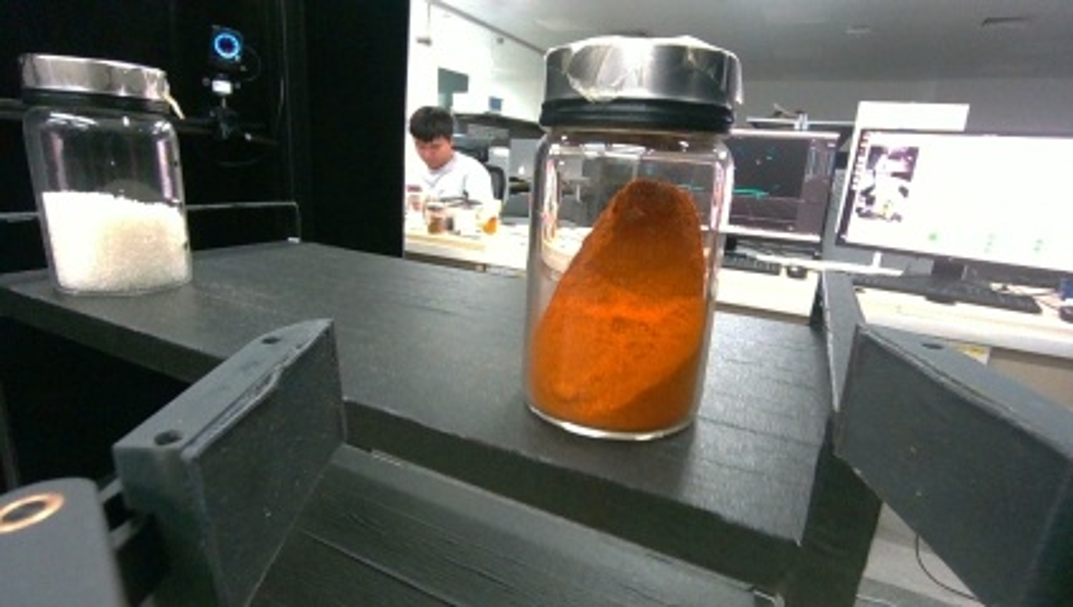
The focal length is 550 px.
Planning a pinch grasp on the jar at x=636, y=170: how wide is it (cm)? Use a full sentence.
A gripper closing on the jar at x=636, y=170 needs an opening of about 5 cm.
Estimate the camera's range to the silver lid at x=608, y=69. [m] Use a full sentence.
Measured from the camera, the silver lid at x=608, y=69 is 0.13 m away.
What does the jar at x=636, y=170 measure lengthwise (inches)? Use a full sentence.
In the real world, the longest dimension of the jar at x=636, y=170 is about 4 in.
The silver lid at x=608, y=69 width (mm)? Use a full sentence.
Width-wise, the silver lid at x=608, y=69 comes in at 14 mm.
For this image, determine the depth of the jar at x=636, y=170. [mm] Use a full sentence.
The camera sees the jar at x=636, y=170 at a depth of 137 mm.
